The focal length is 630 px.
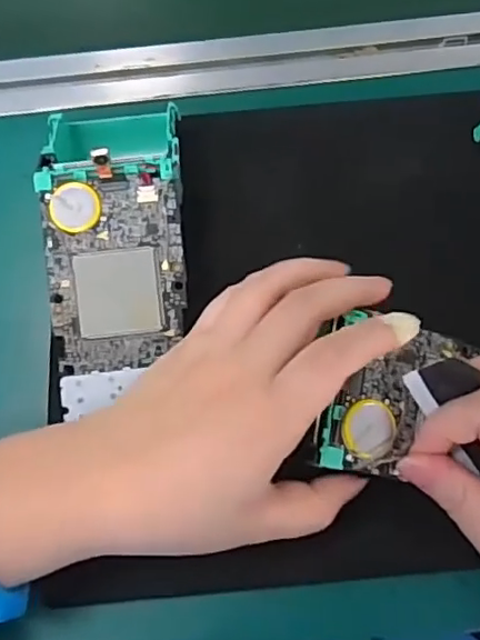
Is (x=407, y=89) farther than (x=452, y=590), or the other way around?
(x=407, y=89)

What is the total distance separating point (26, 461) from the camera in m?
0.270

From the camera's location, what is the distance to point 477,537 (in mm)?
262

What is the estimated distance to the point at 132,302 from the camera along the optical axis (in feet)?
1.030

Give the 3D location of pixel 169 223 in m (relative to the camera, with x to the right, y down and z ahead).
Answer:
(-0.035, -0.049, 0.309)

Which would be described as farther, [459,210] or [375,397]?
[459,210]

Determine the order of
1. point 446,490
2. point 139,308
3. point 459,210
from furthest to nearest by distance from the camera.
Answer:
1. point 459,210
2. point 139,308
3. point 446,490

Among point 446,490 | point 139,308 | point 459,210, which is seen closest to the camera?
point 446,490

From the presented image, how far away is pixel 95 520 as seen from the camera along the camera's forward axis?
270mm

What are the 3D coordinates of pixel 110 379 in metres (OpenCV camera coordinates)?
(-0.063, 0.027, 0.319)

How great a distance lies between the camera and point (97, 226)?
1.015 ft

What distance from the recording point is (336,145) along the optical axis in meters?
0.355

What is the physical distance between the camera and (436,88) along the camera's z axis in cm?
35.4

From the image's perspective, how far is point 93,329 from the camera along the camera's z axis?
1.035 feet

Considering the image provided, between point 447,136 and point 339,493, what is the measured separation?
0.669 ft

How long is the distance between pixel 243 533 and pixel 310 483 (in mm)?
35

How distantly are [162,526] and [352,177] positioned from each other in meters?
0.209

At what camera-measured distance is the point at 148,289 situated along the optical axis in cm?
31.3

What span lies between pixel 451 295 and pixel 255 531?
16.9 centimetres

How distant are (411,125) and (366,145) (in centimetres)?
2.9

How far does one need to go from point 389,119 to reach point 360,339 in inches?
6.51

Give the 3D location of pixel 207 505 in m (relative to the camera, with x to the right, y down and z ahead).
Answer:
(-0.013, 0.072, 0.269)
